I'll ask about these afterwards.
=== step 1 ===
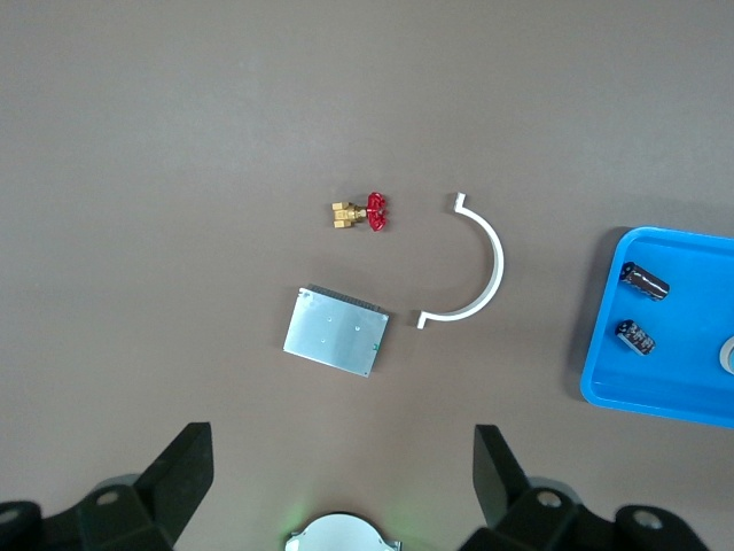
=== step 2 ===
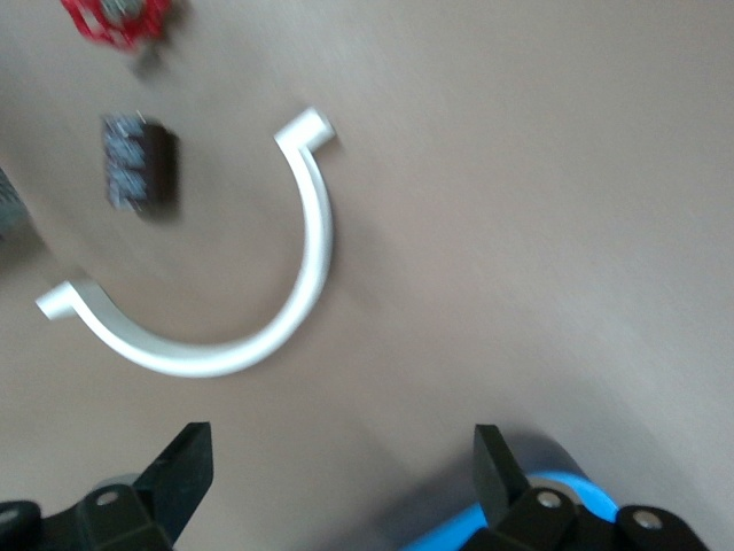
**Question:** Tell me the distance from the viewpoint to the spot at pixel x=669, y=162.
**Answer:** 22.8 cm

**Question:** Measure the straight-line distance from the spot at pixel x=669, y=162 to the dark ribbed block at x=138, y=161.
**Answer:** 27.6 cm

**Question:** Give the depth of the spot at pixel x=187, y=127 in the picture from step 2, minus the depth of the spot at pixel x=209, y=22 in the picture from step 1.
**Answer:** -34.0 cm

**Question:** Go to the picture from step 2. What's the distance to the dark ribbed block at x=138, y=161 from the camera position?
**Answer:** 23.0 cm

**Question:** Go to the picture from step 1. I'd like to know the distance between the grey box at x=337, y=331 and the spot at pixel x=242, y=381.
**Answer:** 18.7 cm

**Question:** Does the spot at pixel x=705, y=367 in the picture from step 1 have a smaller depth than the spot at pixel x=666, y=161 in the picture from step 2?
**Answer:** nope

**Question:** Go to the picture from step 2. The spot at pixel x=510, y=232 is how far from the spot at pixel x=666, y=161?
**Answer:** 8.6 cm

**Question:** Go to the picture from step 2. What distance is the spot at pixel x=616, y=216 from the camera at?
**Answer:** 23.6 cm

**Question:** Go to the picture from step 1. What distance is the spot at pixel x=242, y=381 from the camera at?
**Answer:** 69.3 cm

